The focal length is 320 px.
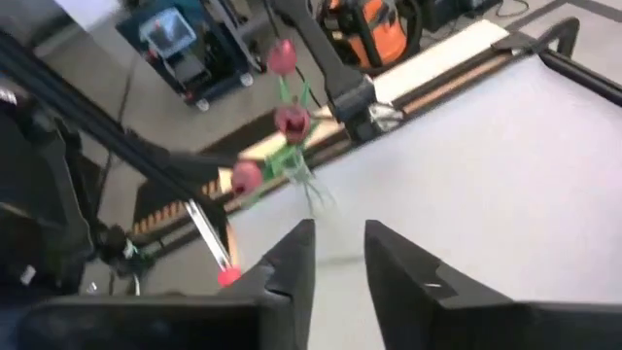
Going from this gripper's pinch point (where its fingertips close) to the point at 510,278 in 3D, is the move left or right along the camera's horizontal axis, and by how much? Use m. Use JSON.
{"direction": "right", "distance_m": 0.258}

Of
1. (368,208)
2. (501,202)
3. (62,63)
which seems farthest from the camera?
(62,63)

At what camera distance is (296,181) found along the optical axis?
54.8 cm

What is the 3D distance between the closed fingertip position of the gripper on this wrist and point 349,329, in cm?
41.6

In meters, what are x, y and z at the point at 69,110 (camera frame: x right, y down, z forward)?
(-0.333, -0.092, 0.427)

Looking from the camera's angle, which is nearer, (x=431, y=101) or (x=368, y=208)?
(x=368, y=208)

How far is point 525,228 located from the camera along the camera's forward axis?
44.9cm

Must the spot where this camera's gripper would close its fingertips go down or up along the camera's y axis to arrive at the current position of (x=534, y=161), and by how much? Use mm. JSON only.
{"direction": "up", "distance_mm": 43}

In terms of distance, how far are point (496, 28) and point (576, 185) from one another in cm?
42.2

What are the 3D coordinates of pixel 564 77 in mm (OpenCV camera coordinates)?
(452, -179, 559)

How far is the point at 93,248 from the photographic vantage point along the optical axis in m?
0.627

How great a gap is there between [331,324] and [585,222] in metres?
0.384

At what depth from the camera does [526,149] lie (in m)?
0.513

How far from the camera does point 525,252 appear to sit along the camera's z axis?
0.433 meters

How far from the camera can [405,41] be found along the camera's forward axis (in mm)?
1862

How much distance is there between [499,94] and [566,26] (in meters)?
0.177

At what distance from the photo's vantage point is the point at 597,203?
432 mm

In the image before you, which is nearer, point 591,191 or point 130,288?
point 591,191

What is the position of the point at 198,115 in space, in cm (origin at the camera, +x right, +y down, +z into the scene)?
(-97.1, -52.9, 268.1)

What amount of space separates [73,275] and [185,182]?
112.3cm

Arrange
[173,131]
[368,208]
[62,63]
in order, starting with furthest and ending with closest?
[62,63], [173,131], [368,208]

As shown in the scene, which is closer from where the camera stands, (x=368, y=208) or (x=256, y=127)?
(x=368, y=208)

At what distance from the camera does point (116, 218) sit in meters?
2.350

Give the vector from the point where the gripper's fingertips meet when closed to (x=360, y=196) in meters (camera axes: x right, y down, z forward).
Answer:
(0.078, 0.018, 0.478)

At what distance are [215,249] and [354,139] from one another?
0.355 m

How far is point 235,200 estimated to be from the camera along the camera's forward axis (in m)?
0.701

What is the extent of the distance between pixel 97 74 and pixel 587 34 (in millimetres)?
4978
